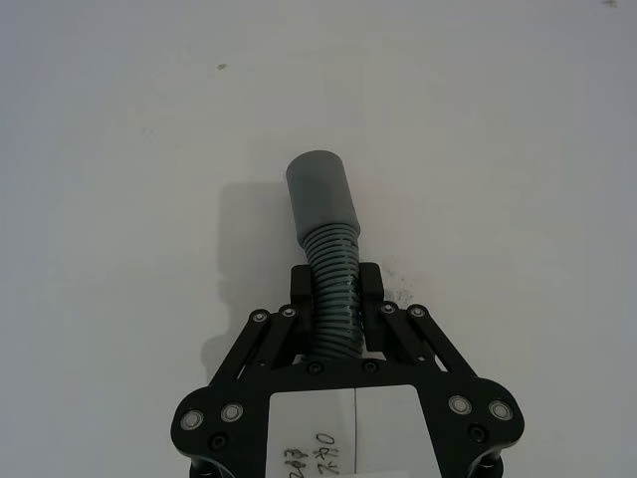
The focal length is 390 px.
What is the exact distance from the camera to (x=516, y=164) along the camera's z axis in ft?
0.757

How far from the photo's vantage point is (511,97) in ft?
0.827

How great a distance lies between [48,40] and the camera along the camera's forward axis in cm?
29.1

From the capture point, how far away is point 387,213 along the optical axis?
0.734 ft

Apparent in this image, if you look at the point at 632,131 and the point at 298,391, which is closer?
the point at 298,391

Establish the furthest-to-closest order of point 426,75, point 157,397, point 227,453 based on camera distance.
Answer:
point 426,75 > point 157,397 > point 227,453

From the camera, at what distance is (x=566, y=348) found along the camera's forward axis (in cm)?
18.3

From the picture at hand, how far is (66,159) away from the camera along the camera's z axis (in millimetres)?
254

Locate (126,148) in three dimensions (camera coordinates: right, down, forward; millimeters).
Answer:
(-124, -59, 255)

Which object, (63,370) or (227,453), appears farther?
(63,370)

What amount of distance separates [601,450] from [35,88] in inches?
15.41

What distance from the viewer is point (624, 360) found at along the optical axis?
0.585 ft

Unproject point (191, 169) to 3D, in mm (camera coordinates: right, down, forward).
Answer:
(-78, -44, 246)

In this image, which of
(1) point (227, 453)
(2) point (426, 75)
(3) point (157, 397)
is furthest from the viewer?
(2) point (426, 75)

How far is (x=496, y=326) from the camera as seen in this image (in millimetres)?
191

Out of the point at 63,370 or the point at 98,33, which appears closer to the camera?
the point at 63,370

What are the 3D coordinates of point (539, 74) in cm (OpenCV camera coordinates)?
(14.9, -11.0, 25.8)

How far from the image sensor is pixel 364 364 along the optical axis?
122 mm

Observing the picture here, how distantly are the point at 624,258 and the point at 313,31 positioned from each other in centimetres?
24.6

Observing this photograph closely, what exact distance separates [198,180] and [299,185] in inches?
3.30

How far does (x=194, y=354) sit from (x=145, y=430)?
4.0cm

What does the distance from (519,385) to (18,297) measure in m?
0.262

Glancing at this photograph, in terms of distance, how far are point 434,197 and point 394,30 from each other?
141mm
